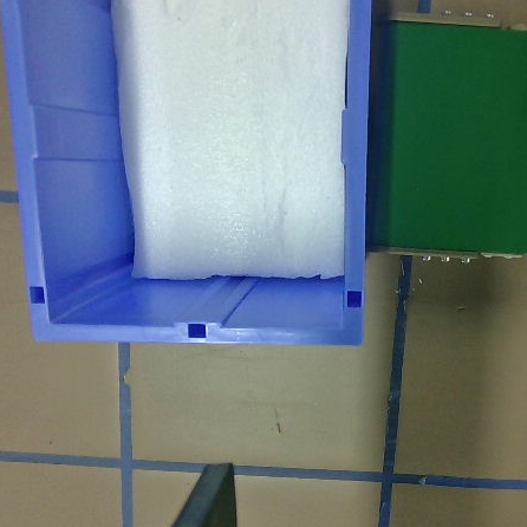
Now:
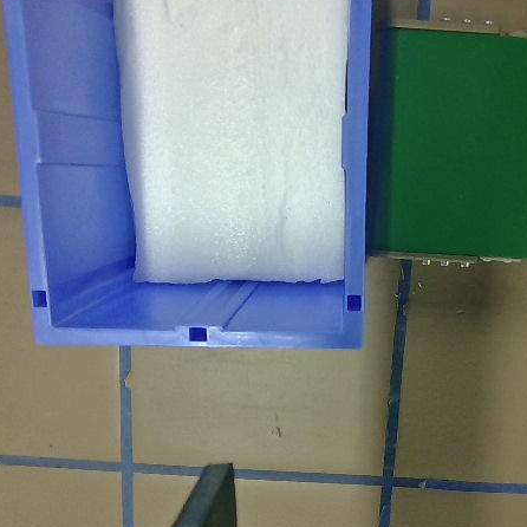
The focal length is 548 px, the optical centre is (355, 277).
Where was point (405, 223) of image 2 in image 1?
[406, 219]
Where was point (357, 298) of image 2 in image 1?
[357, 294]
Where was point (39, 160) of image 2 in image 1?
[36, 155]
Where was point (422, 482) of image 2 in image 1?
[422, 479]
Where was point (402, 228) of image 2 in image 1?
[402, 224]
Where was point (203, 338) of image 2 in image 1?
[202, 334]
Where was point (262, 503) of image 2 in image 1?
[263, 500]
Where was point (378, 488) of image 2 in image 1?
[378, 485]
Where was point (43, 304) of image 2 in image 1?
[40, 300]
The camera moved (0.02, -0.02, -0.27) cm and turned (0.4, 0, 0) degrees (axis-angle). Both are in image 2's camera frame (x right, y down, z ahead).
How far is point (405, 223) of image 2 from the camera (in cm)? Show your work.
Same point in image 1: (406, 219)
Lens distortion: small
Without the rotation = (406, 219) rotated by (-0.4, 0, 0) degrees = (406, 223)
Parallax in x = 406 - 405 = 1 px, too small to triangulate
Depth by eye ≈ 38.9 cm
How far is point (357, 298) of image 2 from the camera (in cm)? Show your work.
Same point in image 1: (357, 294)
Lens distortion: small
Without the rotation = (357, 294) rotated by (-0.4, 0, 0) degrees = (357, 298)
Parallax in x = 357 - 357 = 0 px, too small to triangulate
Depth by eye ≈ 33.2 cm
